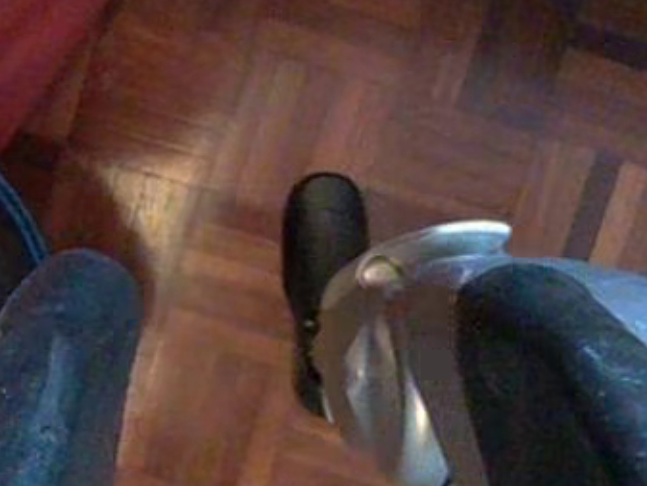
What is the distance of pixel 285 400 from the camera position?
2.154 ft

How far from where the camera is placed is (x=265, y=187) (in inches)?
25.37

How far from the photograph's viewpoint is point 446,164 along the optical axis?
659 millimetres

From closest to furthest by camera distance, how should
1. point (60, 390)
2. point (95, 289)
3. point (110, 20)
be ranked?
point (60, 390) → point (95, 289) → point (110, 20)

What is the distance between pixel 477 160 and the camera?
661 millimetres

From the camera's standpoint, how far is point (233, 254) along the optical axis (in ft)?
2.12

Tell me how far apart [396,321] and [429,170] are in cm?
37.5

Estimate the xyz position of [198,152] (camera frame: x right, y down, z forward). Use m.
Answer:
(-0.105, -0.075, 0.637)

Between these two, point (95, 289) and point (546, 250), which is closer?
point (95, 289)

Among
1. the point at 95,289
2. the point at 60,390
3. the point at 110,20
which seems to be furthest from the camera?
the point at 110,20

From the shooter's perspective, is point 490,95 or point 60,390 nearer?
point 60,390

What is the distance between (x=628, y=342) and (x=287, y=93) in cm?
58.1

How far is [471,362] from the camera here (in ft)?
0.33

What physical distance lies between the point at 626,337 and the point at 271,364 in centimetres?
58.6

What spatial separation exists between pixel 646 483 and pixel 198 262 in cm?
59.3

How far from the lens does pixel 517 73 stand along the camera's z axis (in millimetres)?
660

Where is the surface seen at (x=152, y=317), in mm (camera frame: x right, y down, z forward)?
(-145, 63, 640)

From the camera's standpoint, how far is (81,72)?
24.46 inches

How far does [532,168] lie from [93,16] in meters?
0.38

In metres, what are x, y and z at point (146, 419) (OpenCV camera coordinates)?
(-0.152, 0.151, 0.644)

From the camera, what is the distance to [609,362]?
0.07 m

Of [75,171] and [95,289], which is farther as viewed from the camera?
[75,171]
